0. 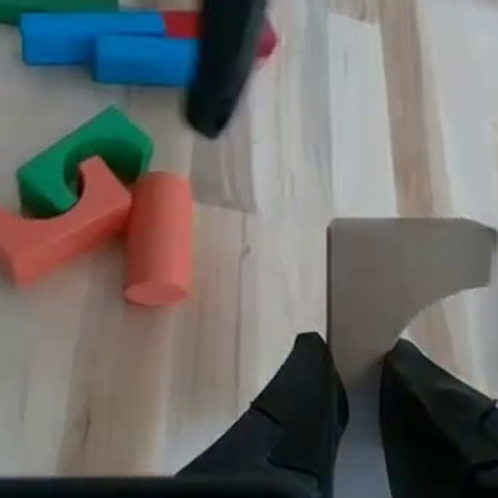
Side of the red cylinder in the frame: left.
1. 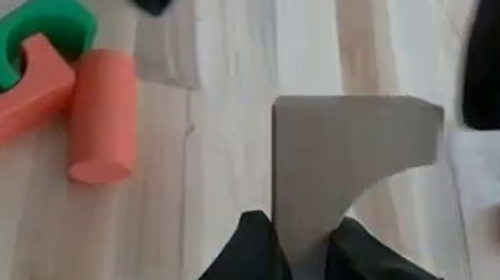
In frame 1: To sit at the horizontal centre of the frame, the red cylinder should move right.
